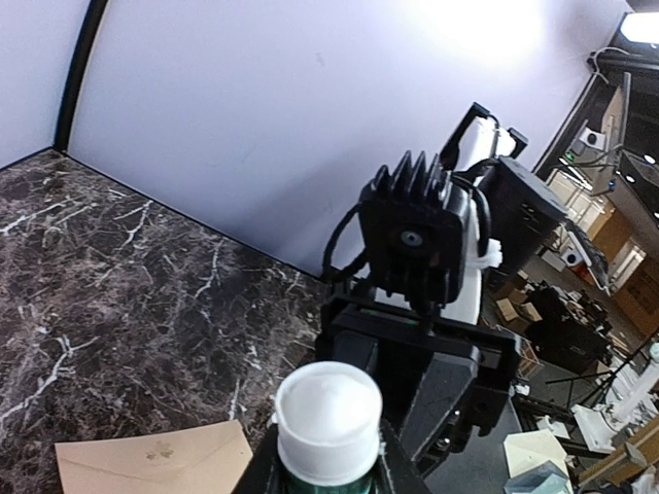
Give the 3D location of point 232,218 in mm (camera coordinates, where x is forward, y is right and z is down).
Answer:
(767, -196, -66)

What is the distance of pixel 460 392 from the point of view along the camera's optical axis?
123mm

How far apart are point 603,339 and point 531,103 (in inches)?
138.64

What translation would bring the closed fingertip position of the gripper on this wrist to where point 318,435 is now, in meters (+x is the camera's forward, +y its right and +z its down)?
(-0.034, -0.003, -0.020)

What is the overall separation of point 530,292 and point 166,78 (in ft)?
12.24

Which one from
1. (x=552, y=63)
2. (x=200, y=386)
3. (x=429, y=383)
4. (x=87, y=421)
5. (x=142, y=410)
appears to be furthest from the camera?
(x=552, y=63)

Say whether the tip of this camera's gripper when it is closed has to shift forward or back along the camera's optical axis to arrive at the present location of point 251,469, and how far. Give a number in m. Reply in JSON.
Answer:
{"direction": "back", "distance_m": 0.025}

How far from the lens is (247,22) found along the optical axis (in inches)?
22.31

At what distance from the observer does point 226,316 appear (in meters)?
0.53

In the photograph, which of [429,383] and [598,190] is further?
[598,190]

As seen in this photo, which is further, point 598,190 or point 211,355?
point 598,190

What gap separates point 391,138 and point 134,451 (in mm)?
653

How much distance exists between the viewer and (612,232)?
3711 millimetres

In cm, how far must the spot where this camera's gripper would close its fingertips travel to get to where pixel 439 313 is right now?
9.4

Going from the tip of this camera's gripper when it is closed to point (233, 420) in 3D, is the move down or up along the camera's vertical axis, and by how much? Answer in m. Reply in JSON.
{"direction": "down", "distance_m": 0.154}

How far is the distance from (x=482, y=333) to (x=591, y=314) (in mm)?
4007

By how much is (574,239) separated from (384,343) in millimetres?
624

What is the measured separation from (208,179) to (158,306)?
13.49 inches

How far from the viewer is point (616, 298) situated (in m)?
3.68

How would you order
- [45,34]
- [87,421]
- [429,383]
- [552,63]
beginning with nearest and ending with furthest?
1. [429,383]
2. [87,421]
3. [45,34]
4. [552,63]

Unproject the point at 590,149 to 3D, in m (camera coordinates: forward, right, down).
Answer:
(0.584, 0.578, -0.212)

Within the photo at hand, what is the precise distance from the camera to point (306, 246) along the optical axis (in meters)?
0.79

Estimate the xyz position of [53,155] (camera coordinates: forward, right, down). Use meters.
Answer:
(0.605, -0.589, -0.204)

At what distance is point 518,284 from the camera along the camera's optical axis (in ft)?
10.80

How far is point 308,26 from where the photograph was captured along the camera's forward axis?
1.858 ft

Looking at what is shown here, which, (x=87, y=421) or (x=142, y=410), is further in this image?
(x=142, y=410)

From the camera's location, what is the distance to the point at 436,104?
61.9cm
